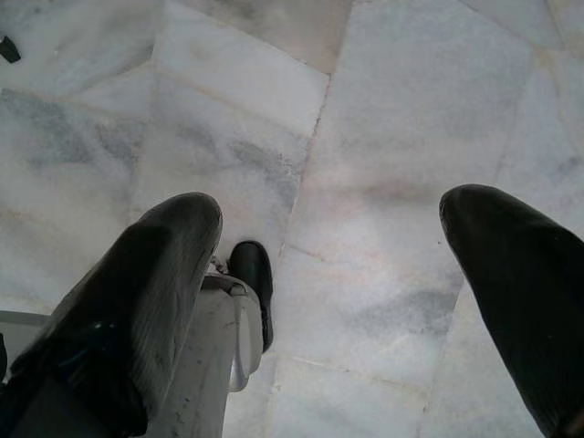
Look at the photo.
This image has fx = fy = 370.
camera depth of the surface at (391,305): 641 millimetres
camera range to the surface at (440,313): 645 millimetres
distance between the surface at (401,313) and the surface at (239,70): 500 millimetres
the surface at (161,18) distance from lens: 629 millimetres
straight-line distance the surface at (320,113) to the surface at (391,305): 350 millimetres
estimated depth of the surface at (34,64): 639 millimetres
